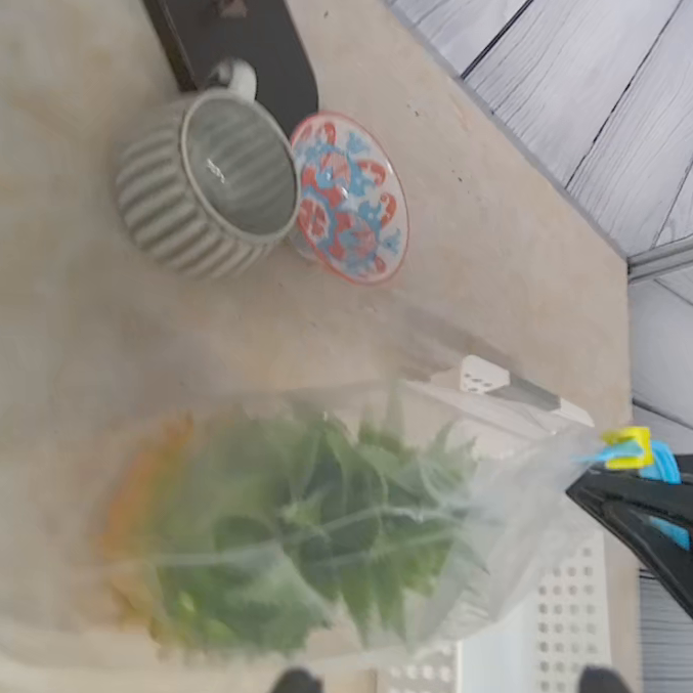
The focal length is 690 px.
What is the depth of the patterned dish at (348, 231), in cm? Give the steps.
Real span: about 11.4 cm
Edge pixels: (349, 279), (350, 119)
Span in the image = sqrt((350 - 349)^2 + (279 - 119)^2) = 160 px
Depth = focal length * real span / span in the image = 690 * 11.4 / 160 = 49.2 cm
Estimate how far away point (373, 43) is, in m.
0.640
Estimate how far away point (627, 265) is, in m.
1.050
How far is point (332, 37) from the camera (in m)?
0.595
